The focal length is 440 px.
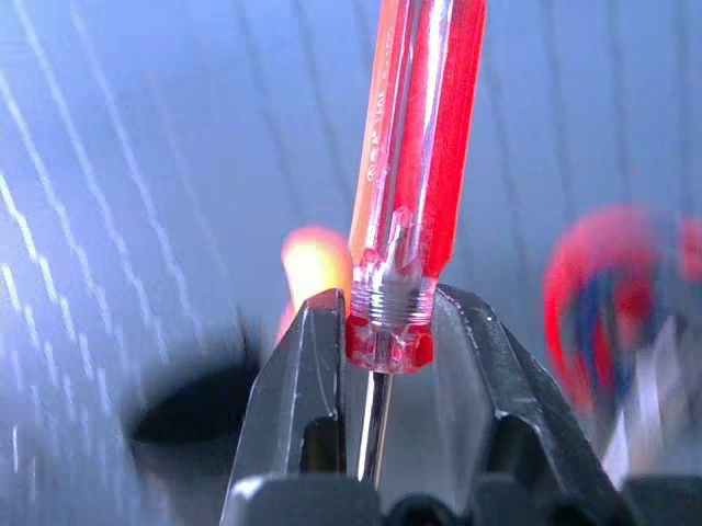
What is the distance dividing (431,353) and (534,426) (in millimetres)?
39

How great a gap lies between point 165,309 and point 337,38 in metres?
0.193

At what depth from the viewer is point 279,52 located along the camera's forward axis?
258 mm

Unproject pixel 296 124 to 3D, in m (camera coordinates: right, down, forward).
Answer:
(-0.033, -0.087, 0.266)

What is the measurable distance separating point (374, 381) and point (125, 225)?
0.695ft

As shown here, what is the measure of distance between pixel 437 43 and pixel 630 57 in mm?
221

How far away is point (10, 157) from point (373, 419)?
0.258m

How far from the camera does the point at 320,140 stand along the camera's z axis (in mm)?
267

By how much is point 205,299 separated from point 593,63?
0.883 feet

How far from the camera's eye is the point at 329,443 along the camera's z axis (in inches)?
2.47

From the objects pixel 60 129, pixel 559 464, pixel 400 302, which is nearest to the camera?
pixel 559 464

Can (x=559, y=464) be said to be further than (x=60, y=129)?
No

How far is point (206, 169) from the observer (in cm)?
25.9

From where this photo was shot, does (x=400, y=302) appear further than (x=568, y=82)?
No

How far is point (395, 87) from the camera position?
9.4 cm

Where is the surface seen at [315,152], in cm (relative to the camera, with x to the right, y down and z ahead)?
(-2.2, -6.9, 26.8)

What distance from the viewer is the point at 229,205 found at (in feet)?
0.858

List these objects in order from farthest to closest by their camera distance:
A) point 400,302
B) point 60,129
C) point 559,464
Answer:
point 60,129 → point 400,302 → point 559,464

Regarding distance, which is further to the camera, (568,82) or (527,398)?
(568,82)

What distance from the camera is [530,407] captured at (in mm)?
63

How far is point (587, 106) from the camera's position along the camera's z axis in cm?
25.8

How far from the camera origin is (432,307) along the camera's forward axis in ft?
0.319

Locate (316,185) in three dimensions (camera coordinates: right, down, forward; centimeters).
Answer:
(-2.1, -4.9, 26.9)
